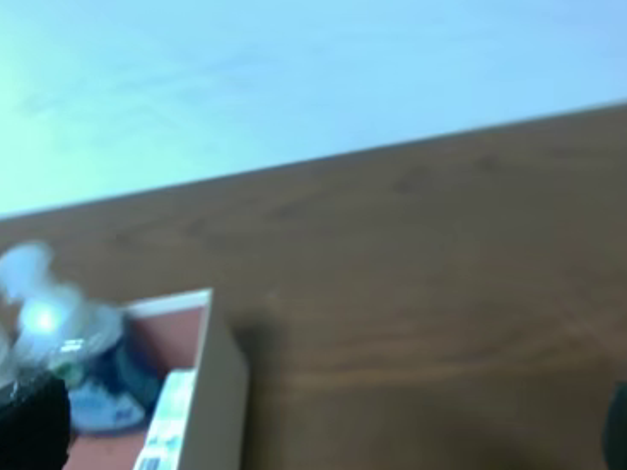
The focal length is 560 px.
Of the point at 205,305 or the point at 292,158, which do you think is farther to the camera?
the point at 292,158

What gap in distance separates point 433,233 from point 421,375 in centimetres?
16.4

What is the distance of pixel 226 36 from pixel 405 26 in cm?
19.3

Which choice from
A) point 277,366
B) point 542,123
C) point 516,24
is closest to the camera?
point 277,366

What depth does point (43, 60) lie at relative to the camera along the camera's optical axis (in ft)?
2.056

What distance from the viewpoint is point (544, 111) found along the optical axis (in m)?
0.630

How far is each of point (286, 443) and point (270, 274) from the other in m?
0.184

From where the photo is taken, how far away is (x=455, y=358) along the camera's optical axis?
41.2cm

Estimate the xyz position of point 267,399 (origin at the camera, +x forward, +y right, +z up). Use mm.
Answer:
(426, -35, -124)

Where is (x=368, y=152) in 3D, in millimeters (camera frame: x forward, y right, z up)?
(672, 67, 100)

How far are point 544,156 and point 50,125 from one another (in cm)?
57.6

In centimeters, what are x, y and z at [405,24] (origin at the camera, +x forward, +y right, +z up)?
(57.7, 9.8, 22.2)

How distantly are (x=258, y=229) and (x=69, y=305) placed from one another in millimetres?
261

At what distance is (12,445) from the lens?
0.269 ft

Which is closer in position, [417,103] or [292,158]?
[417,103]

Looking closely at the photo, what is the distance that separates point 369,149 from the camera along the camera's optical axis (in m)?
0.676

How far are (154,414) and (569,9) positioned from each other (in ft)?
1.792

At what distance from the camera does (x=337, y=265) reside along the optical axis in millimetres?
525

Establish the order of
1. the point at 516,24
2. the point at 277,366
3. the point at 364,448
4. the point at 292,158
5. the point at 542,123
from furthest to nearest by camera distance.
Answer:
1. the point at 292,158
2. the point at 542,123
3. the point at 516,24
4. the point at 277,366
5. the point at 364,448

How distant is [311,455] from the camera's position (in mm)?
380

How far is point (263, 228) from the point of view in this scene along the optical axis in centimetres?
60.2

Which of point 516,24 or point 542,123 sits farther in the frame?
point 542,123

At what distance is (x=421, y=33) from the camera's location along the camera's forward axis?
0.581 meters
